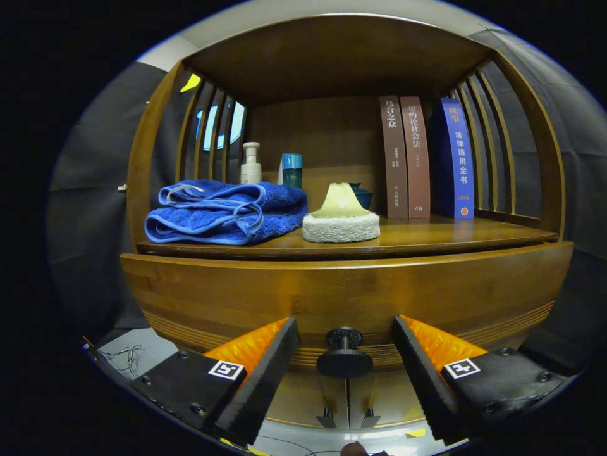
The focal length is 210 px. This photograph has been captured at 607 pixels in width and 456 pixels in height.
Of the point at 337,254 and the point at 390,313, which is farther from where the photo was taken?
the point at 337,254

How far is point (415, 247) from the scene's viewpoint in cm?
13.8

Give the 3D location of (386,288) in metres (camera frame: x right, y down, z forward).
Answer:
(0.052, 0.045, 0.120)

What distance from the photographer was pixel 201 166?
0.347 m

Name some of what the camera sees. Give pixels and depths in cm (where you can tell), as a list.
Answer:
- tabletop (444, 234)
- blue towel (226, 212): 19.2 cm
- brown wooden cabinet (343, 288): 12.6 cm
- black knob (344, 354): 9.5 cm

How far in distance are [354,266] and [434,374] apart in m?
0.087

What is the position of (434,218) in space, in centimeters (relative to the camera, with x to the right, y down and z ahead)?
(21.4, -2.1, 29.4)

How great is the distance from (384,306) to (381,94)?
56.5 centimetres

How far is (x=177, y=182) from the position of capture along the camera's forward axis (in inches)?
11.35

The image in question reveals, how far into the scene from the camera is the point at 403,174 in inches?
11.87

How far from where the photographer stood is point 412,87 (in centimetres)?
34.2

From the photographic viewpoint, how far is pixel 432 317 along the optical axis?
115mm

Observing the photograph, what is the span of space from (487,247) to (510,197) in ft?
0.597

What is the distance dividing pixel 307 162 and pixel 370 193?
0.676 feet

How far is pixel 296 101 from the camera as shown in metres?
0.472

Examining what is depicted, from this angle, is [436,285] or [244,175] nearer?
[436,285]

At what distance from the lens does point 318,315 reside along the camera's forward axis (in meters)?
0.132

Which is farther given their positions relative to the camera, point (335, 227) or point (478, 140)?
point (478, 140)
